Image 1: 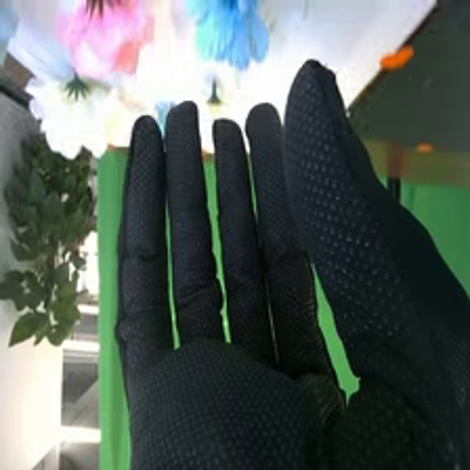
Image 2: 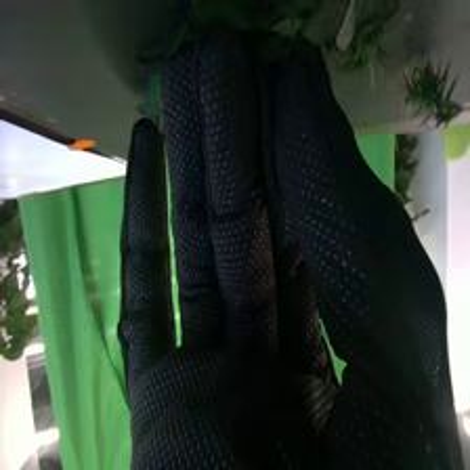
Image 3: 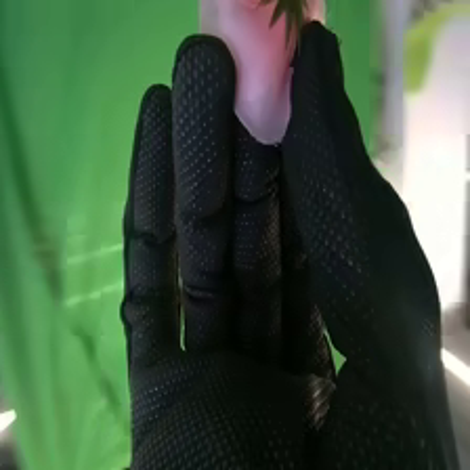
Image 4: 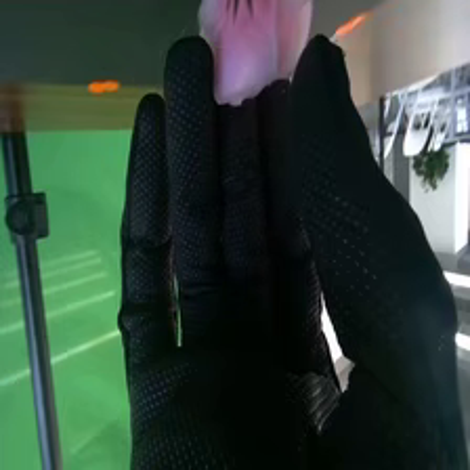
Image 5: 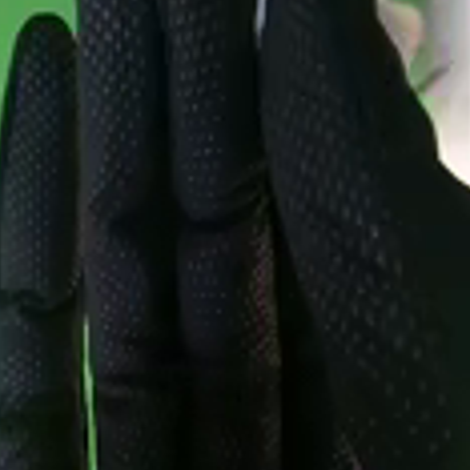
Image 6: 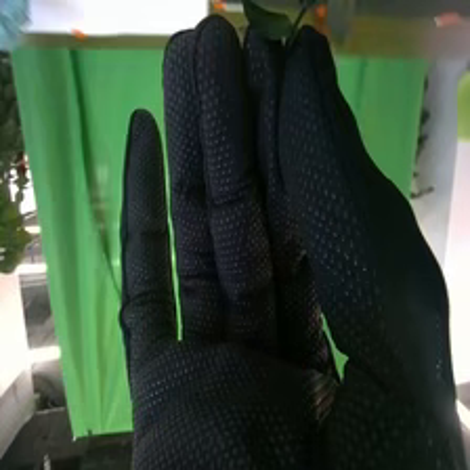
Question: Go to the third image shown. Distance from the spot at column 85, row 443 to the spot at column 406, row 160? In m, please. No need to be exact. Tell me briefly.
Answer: approx 3.3 m

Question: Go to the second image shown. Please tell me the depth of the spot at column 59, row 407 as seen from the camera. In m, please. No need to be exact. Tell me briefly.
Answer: 1.3 m or so.

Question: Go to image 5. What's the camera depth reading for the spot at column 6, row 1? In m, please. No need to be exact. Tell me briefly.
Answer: Maybe 1.0 m.

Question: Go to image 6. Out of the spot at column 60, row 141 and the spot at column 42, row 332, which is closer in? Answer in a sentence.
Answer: I'd say the spot at column 60, row 141.

